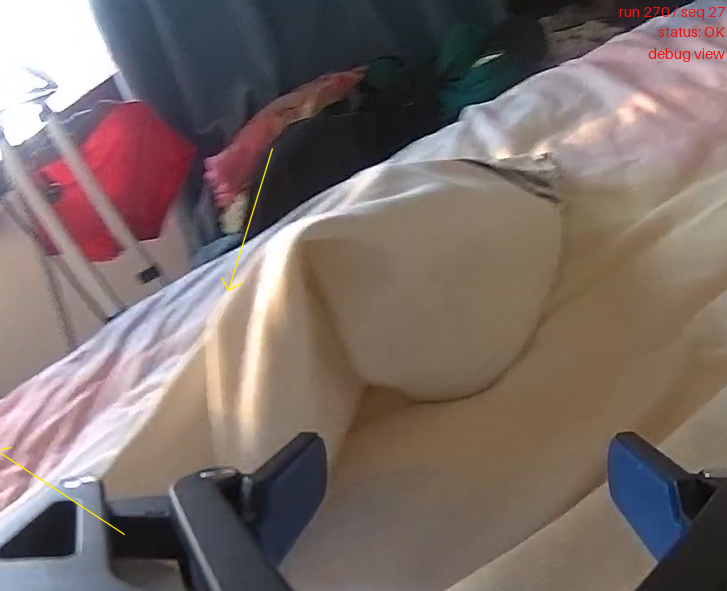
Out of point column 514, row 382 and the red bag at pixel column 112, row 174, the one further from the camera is the red bag at pixel column 112, row 174.
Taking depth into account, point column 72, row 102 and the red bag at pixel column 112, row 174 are forty-eight centimetres apart.
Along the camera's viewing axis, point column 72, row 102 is one hundred fifty-two centimetres out.
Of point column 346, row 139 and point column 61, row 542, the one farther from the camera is point column 346, row 139.
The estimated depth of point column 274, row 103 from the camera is one hundred forty-one centimetres.
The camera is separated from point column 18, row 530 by eight centimetres.
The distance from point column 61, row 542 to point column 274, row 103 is one hundred forty-two centimetres.
